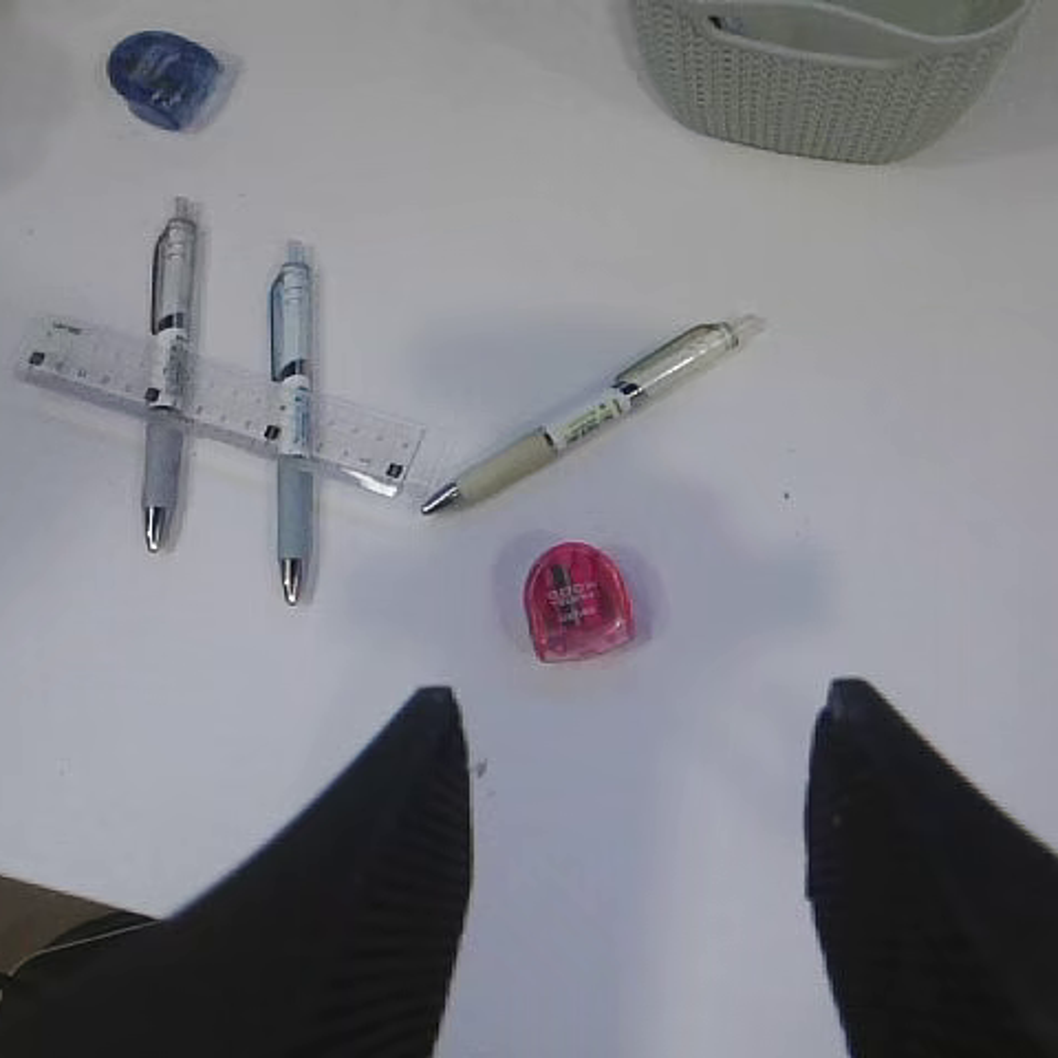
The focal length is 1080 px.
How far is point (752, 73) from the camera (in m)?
0.395
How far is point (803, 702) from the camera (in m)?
0.384
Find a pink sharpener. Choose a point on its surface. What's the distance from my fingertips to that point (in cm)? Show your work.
Where the fingertips would meet: at (630, 714), depth ≈ 12.1 cm
Pink sharpener: at (580, 602), depth ≈ 37.9 cm
Ahead = object depth − fingertip depth = 37.9 − 12.1 = 25.8 cm
Right of the fingertips ≈ -2.0 cm
Down from the fingertips ≈ 1.5 cm
Straight-line distance = √(ahead² + right² + down²) = √(25.8² + (-2.0)² + 1.5²) = 25.9 cm
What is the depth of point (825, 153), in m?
0.442
